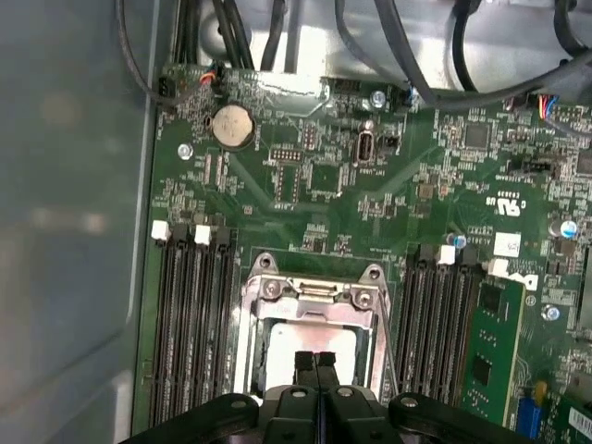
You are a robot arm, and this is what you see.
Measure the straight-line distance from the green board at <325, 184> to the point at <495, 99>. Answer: Close to 9cm.
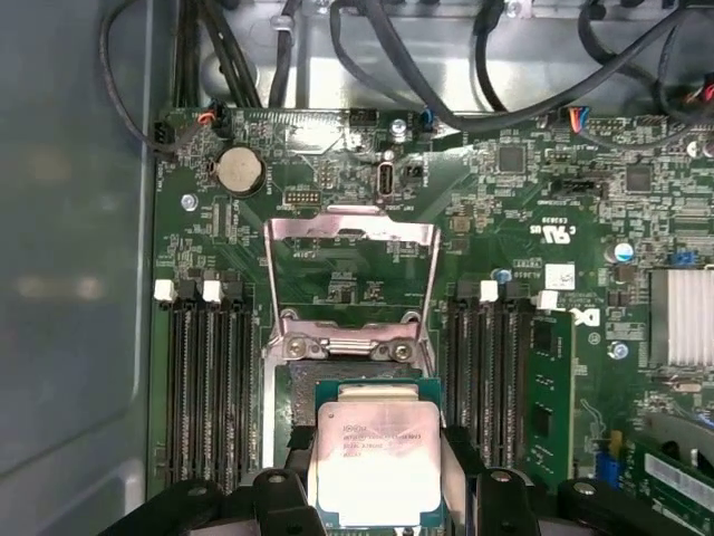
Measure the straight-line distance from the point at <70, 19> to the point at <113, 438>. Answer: Close to 15cm.
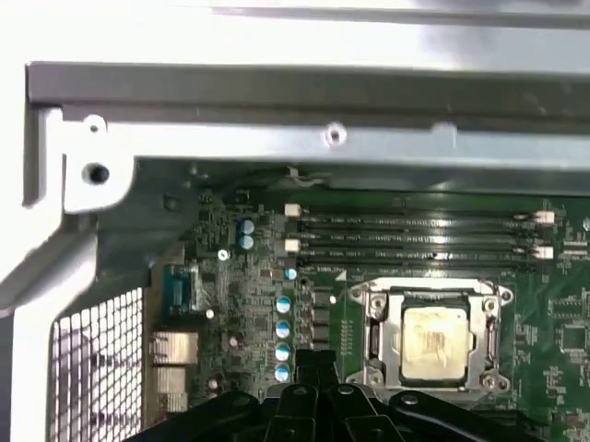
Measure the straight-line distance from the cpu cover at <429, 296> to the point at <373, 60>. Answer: Close to 16cm.
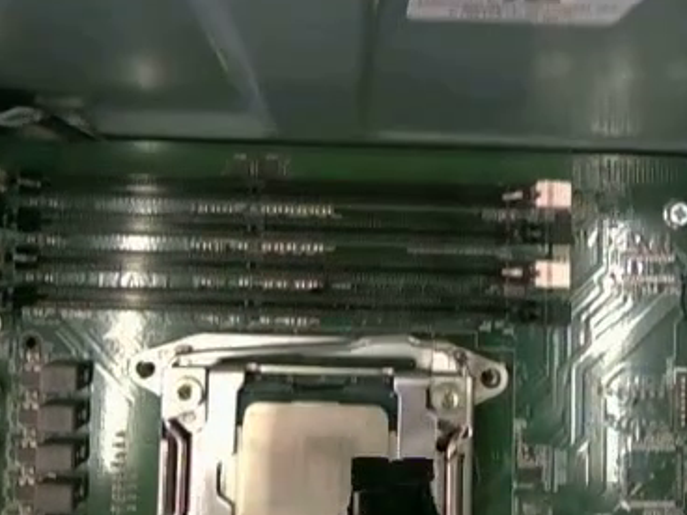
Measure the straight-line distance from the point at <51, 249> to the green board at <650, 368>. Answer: Close to 17cm.
